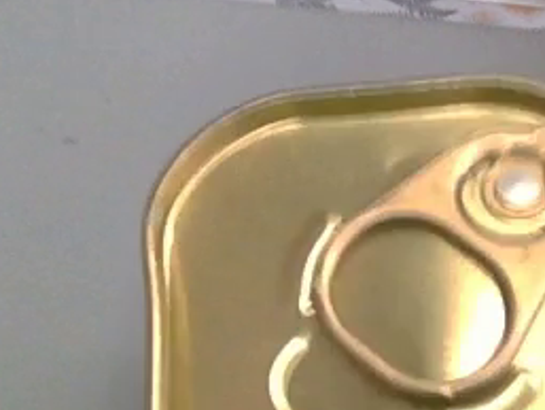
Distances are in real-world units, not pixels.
The distance separating the spot at <291, 213> and the spot at <376, 202> is roughly 0.9 centimeters.
The camera is separated from the spot at <77, 45> by 18.0 centimeters.
The photo places the spot at <488, 328> at a depth of 8.2 centimeters.
By my estimate, the spot at <376, 202> is 9.0 centimeters from the camera.
